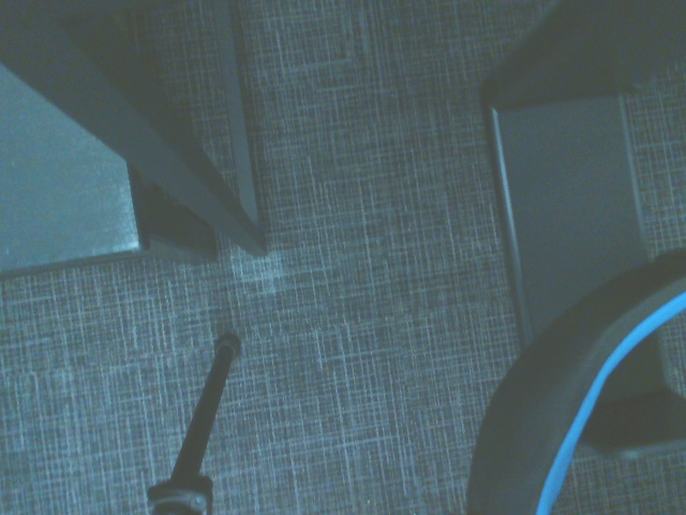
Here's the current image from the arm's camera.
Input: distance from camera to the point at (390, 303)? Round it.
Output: 87 cm
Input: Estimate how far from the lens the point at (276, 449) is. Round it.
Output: 85 cm
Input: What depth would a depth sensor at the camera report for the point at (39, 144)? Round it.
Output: 42 cm
